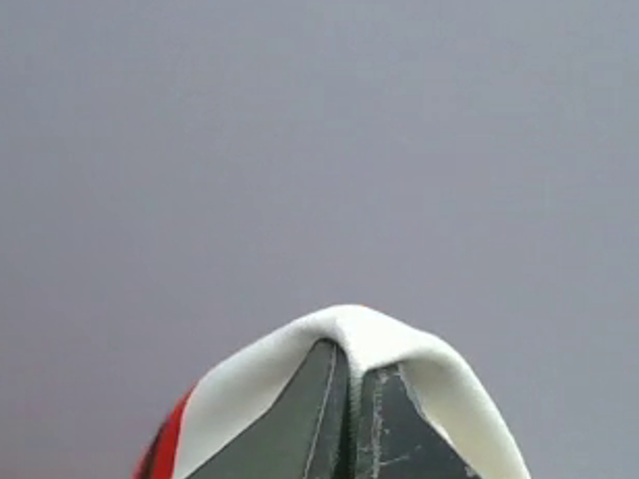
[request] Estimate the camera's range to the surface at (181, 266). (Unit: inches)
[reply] 22.2 inches.
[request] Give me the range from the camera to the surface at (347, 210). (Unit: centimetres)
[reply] 52.7 centimetres.
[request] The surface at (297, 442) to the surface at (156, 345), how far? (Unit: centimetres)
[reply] 51.1 centimetres.
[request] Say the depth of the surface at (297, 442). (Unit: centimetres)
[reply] 9.7 centimetres.
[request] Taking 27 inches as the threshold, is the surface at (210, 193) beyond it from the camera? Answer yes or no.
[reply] No.
